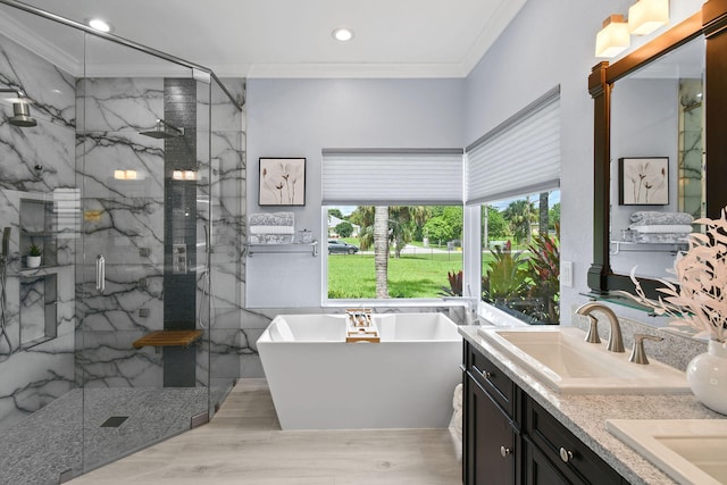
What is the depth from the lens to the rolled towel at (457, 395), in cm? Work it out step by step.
Edges: (458, 383), (458, 410)
Physical span parallel to the image plane ≈ 17.1 cm
Span in the image = 410 − 383 = 27 px
Focal length ≈ 420 px
Distance = focal length × physical span / span in the image = 420 × 17.1 / 27 = 266.0 cm
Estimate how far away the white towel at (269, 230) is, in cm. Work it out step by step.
Edges: (249, 230), (294, 230)
Physical span parallel to the image plane ≈ 38.9 cm
Span in the image = 294 − 249 = 45 px
Distance = focal length × physical span / span in the image = 420 × 38.9 / 45 = 363.1 cm
